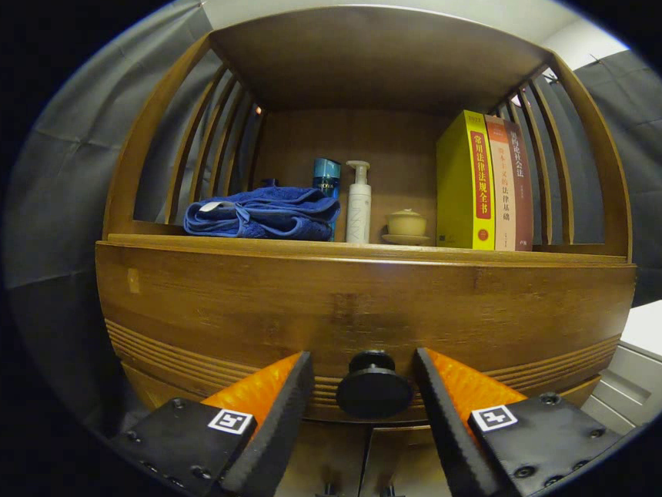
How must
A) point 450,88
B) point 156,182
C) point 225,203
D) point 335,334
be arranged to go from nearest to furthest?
1. point 335,334
2. point 225,203
3. point 450,88
4. point 156,182

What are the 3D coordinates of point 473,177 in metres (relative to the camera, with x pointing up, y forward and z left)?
(0.128, 0.329, -0.213)

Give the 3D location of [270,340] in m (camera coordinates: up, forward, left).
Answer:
(-0.064, 0.143, 0.039)

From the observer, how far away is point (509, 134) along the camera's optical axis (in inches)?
12.63

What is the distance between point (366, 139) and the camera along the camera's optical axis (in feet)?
1.777

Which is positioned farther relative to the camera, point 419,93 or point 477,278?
point 419,93

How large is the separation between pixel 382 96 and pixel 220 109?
35.5 centimetres

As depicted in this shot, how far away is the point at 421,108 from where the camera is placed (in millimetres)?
497

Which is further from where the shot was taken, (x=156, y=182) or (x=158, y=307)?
(x=156, y=182)

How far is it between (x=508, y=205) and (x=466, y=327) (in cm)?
30.4

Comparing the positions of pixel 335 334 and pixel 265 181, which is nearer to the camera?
pixel 335 334

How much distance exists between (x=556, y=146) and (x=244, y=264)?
43.8 centimetres

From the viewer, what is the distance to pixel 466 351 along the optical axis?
0.130 metres

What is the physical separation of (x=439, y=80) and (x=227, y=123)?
0.431m

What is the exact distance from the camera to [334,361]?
0.138 metres

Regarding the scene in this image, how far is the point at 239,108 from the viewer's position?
434 mm

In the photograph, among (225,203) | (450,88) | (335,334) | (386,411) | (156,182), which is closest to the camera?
(386,411)

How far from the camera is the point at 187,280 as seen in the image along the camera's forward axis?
0.150 m

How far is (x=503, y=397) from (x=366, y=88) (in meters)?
0.608

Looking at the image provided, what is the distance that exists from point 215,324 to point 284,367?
0.194 feet

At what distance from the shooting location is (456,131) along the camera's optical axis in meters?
0.376

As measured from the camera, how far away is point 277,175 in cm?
55.7

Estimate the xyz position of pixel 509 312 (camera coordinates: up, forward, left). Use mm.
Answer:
(-46, 125, -111)
